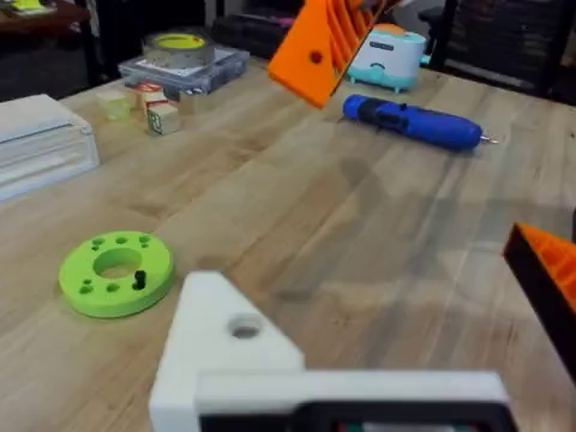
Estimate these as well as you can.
camera depth of point (87, 379) = 30.6 centimeters
depth margin point (481, 187) over point (317, 327) = 19.5 centimeters
farther one between point (396, 52) and point (417, 214) = point (396, 52)
point (270, 153) camera range = 57.8 centimeters
point (39, 39) distance from point (396, 52) = 361.0 centimeters
